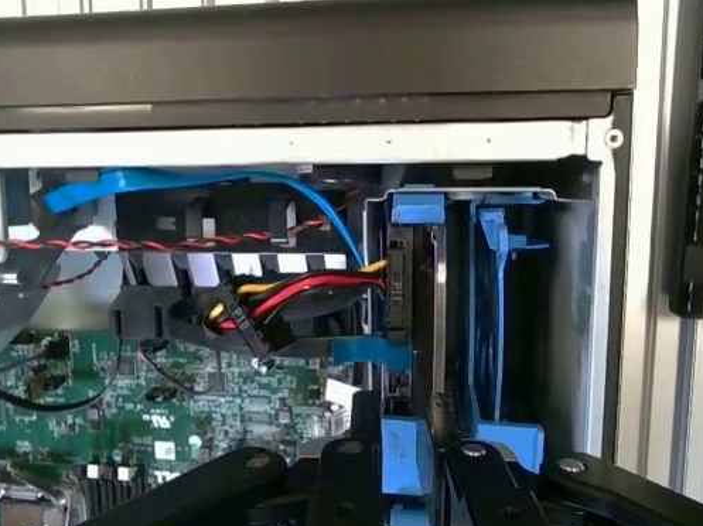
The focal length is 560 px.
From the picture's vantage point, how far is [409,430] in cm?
18.5

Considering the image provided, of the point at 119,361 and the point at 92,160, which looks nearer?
the point at 92,160

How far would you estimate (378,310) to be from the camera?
0.195 m

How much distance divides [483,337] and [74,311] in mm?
273

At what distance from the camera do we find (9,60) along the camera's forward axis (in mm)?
171

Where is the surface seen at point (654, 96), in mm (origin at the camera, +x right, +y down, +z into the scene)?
(168, -92, 304)

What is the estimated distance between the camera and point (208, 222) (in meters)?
0.237

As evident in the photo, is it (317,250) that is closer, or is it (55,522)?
(317,250)

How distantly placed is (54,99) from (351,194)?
0.109m

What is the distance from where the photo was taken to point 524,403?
230 mm

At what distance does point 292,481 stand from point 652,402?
0.299 m

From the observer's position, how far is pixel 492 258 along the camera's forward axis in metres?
0.203

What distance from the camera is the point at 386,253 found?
18.3cm

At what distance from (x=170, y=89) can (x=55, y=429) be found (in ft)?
0.956

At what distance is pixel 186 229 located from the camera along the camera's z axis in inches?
9.19

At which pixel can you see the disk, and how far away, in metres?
[436, 320], 0.187 metres

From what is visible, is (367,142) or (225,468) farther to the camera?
(367,142)

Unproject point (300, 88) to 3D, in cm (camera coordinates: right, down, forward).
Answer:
(-1.5, -5.0, 15.8)
